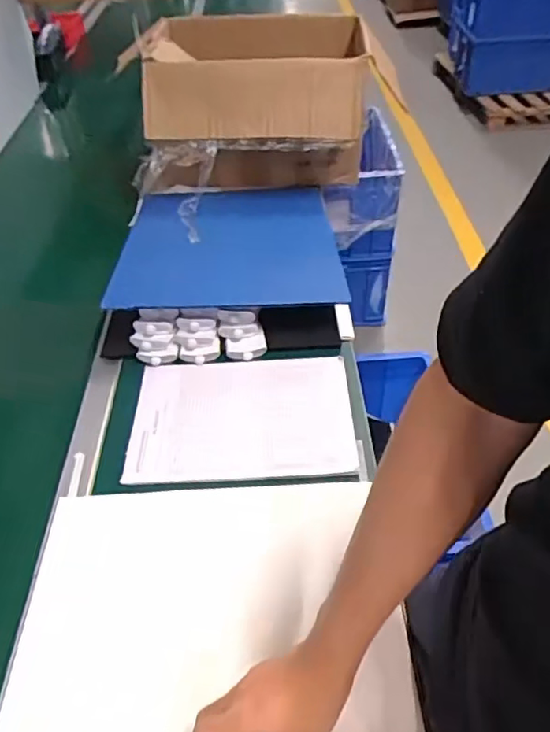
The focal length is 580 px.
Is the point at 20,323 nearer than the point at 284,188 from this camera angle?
Yes

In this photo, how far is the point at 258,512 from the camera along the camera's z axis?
683mm

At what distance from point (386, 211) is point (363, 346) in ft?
1.913

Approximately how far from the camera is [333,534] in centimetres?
67.1

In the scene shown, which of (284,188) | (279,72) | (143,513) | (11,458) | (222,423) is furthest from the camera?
(284,188)

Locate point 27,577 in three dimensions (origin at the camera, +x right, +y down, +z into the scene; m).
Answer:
(-0.358, 0.307, 0.837)

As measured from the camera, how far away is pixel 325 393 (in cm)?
78.9

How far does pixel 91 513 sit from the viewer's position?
26.92 inches

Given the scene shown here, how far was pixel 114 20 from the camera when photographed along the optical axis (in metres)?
1.644

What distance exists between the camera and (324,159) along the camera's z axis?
116.2 centimetres

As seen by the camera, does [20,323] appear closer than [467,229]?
Yes

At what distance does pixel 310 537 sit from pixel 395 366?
508 mm

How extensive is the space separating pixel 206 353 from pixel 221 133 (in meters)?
0.532

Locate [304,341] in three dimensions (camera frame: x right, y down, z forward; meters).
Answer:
(0.044, -0.036, 0.853)

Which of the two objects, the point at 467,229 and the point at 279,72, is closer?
the point at 279,72

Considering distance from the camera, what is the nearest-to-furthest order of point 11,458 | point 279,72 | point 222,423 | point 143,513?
point 143,513 → point 222,423 → point 11,458 → point 279,72

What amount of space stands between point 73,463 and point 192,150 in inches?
25.13

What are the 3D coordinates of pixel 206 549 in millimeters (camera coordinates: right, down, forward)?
(-79, 214, 671)

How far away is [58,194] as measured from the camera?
1.860 m

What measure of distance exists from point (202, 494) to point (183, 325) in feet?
0.902

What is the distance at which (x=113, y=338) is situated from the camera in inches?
34.45

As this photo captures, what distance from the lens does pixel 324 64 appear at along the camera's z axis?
1036mm

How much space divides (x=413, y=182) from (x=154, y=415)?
1.721 m
